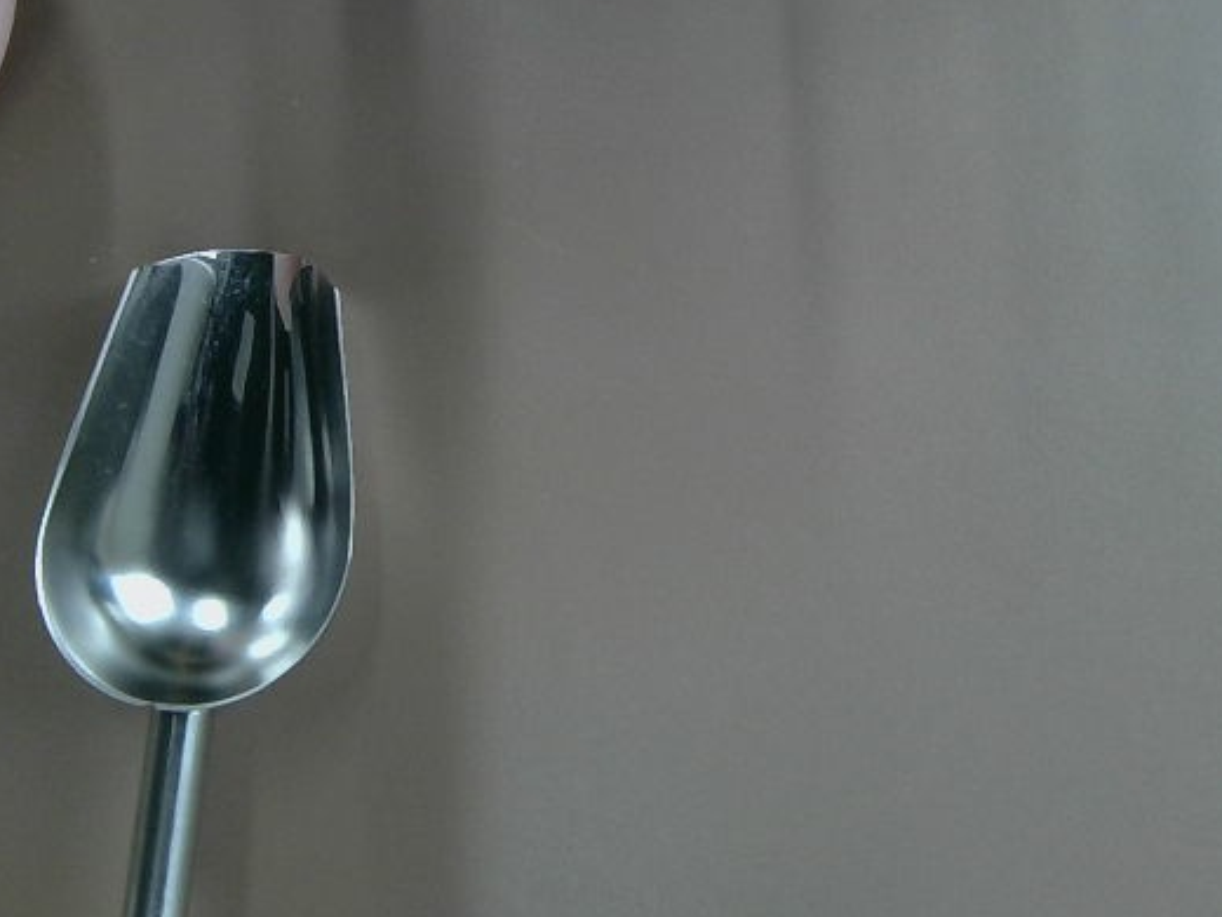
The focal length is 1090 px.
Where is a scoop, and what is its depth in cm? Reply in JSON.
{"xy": [193, 551], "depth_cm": 34.5}
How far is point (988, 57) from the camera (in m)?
0.377
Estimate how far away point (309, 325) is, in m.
0.367
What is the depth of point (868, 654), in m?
0.373
